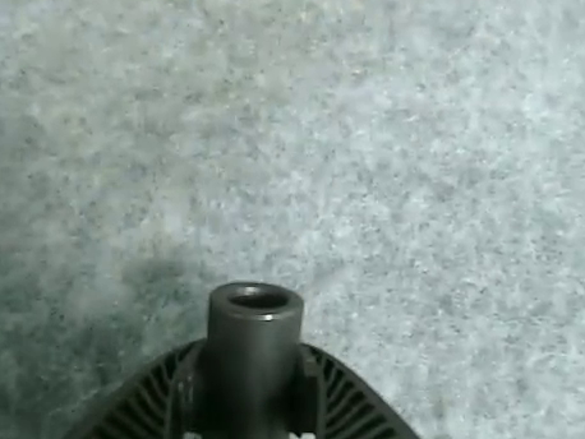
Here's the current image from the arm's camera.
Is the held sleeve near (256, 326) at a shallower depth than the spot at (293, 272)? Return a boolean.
True
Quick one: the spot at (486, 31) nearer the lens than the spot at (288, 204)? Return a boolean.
False
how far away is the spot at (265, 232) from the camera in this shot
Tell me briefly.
The spot at (265, 232) sits 0.175 meters from the camera.
